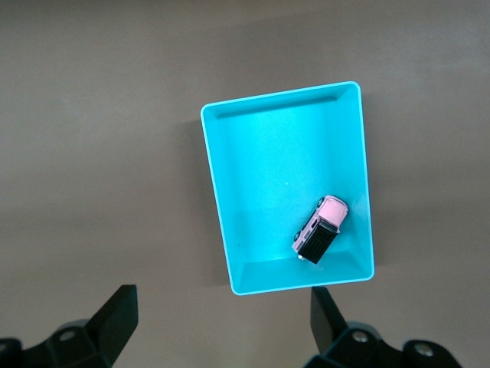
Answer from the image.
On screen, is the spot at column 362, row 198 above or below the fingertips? above
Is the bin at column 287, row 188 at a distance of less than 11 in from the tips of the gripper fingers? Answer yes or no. no
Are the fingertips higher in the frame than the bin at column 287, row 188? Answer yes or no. no
